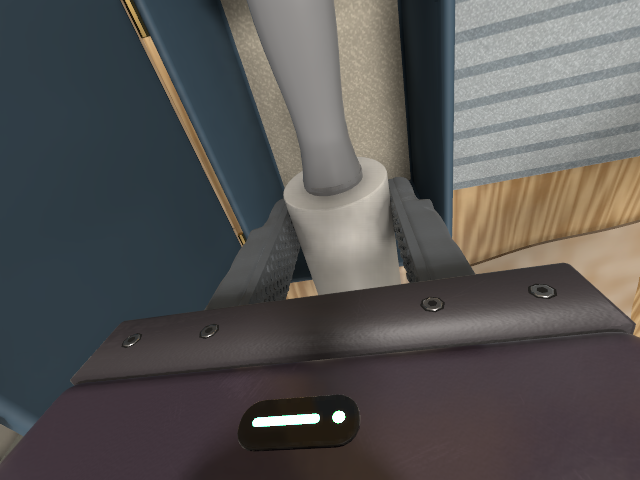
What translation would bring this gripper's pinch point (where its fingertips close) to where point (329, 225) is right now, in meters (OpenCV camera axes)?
(-0.009, 0.012, -0.040)

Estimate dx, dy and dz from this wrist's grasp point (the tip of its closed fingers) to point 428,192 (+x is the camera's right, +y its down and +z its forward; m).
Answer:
(0.083, -0.024, 0.103)

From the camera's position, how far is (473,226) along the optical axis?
0.416m

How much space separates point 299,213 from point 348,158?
1.30 inches

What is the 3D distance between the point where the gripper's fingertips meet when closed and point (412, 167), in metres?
0.198

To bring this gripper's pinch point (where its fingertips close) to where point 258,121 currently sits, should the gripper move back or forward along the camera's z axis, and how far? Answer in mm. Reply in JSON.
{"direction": "forward", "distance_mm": 141}

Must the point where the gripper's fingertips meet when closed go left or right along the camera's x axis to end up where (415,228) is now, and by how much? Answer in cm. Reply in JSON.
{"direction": "right", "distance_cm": 2.2}

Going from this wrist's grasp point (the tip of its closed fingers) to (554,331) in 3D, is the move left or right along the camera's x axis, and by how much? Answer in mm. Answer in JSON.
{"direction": "right", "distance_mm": 26}

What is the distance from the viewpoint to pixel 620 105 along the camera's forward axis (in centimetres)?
31.4

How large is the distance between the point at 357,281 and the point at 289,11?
0.384 feet

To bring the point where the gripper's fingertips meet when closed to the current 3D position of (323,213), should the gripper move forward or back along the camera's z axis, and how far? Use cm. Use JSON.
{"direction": "back", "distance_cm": 4.4}

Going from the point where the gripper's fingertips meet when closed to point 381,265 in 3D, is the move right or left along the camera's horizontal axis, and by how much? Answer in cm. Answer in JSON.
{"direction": "right", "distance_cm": 1.8}

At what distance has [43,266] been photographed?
11.3cm

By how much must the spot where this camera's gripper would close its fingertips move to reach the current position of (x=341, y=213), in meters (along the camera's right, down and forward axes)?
(-0.004, 0.007, -0.044)

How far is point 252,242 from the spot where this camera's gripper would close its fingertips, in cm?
6.4

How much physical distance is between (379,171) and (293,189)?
0.141 ft

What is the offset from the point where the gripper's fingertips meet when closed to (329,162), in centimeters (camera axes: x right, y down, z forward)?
(-0.9, -1.6, -4.3)

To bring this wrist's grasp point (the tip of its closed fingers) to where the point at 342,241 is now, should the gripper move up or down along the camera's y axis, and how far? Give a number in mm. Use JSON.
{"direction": "down", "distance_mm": 19}

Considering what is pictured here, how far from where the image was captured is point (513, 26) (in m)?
0.278

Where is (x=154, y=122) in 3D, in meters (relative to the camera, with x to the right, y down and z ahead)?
(-0.090, -0.064, 0.176)
